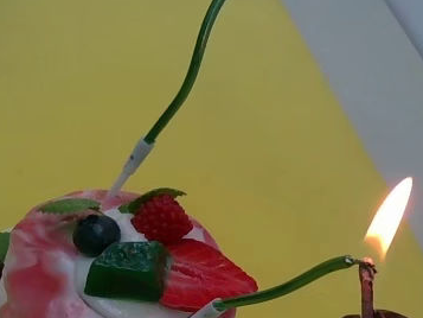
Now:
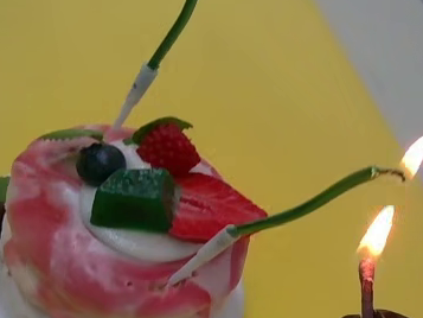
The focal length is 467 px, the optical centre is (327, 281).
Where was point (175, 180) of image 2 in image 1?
[168, 249]
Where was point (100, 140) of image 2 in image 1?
[96, 211]
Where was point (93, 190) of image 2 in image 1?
[88, 262]
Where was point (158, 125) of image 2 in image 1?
[152, 196]
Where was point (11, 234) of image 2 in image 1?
[7, 299]
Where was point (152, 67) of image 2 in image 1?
[148, 141]
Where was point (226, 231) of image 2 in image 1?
[213, 306]
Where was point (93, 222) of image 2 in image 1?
[87, 292]
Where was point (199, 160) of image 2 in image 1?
[191, 227]
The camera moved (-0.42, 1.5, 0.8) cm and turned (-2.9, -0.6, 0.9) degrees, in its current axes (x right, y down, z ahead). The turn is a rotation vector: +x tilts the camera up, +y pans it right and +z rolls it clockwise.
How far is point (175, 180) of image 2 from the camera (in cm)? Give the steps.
Match in image 1: (168, 249)
Lens distortion: small
Without the rotation = (168, 249) rotated by (2.9, 0.6, -0.9) degrees = (172, 228)
Disparity in y = 228 - 180 = 48 px
Pixels from centre = 228 - 281 = -53 px
Depth = (focal length * move down - pixels from centre * move ahead) / disparity = (467 * 1.5 - (-53) * 0.8) / 48 = (700.5 - (-42.4)) / 48 = 742.9 / 48 = 15.5 cm
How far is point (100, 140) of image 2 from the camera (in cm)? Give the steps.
Match in image 1: (96, 211)
Lens distortion: small
Without the rotation = (96, 211) rotated by (2.9, 0.6, -0.9) degrees = (99, 191)
Disparity in y = 191 - 140 = 51 px
Pixels from centre = 191 - 281 = -90 px
Depth = (focal length * move down - pixels from centre * move ahead) / disparity = (467 * 1.5 - (-90) * 0.8) / 51 = (700.5 - (-72)) / 51 = 772.5 / 51 = 15.1 cm
